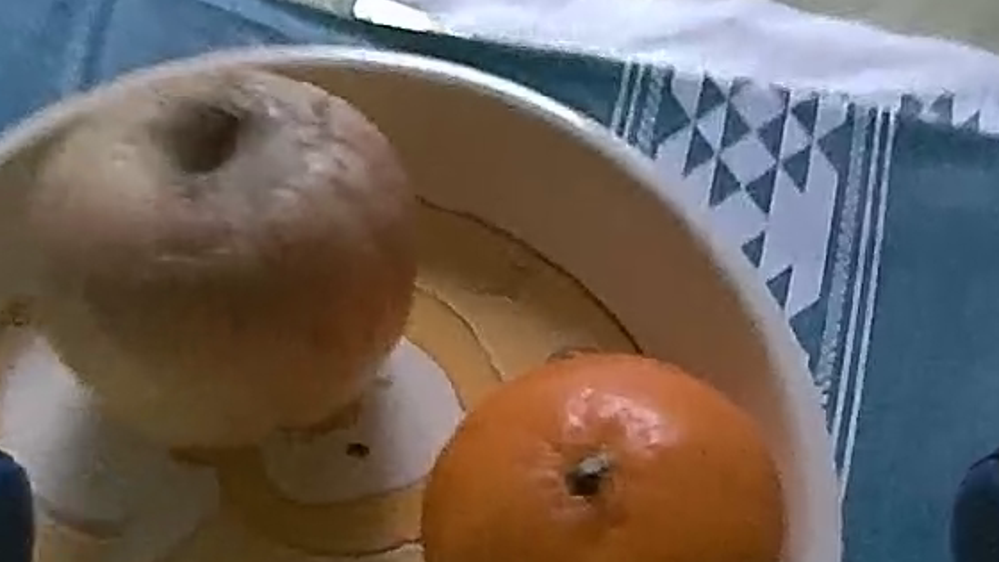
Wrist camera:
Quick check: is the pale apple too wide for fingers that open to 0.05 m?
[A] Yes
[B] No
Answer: A
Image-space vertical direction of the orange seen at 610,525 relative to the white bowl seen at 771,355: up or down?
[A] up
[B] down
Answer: B
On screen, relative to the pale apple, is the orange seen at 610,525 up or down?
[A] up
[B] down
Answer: B
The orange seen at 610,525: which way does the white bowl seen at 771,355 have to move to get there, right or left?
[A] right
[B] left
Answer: B
